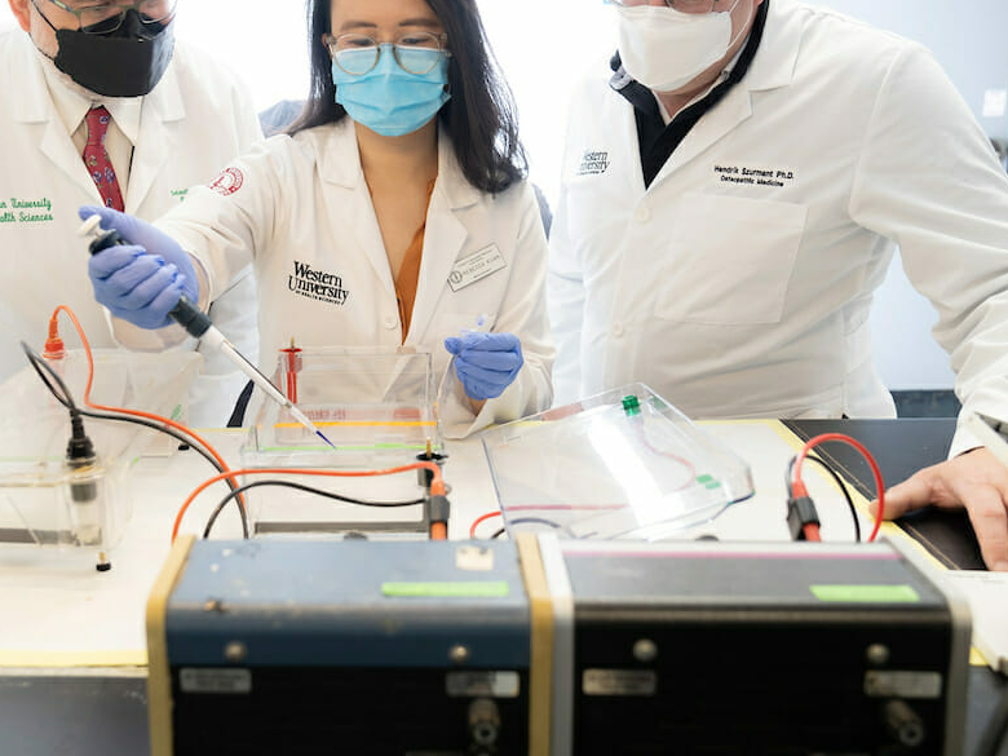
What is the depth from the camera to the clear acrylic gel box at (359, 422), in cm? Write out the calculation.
Edges: (246, 440), (444, 440)
Real size across the line of sight ~ 26.0 cm
Size in the image = 444 - 246 = 198 px
Focal length ~ 940 px
Depth = focal length * real size / size in the image = 940 * 26.0 / 198 = 123.4 cm
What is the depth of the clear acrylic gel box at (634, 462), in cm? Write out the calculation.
Edges: (503, 523), (743, 460)
Real size across the line of sight ~ 28.7 cm
Size in the image = sqrt((743 - 503)**2 + (523 - 460)**2) = 248 px
Depth = focal length * real size / size in the image = 940 * 28.7 / 248 = 108.8 cm
